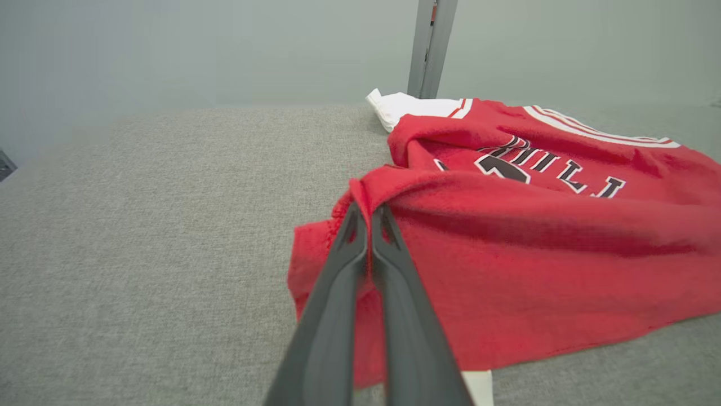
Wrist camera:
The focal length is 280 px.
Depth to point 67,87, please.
50.6 centimetres.

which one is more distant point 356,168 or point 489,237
Point 356,168.

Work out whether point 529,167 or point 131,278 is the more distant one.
Point 529,167.

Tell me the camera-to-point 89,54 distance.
47.5 centimetres.

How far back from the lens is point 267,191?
20.9 centimetres.

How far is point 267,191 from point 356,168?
7.4 centimetres.

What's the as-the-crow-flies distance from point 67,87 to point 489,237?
77.9 centimetres.

